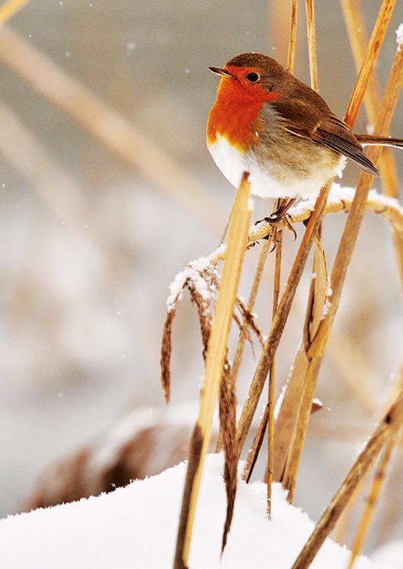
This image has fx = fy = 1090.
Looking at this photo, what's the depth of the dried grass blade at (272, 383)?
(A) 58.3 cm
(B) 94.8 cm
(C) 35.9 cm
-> A
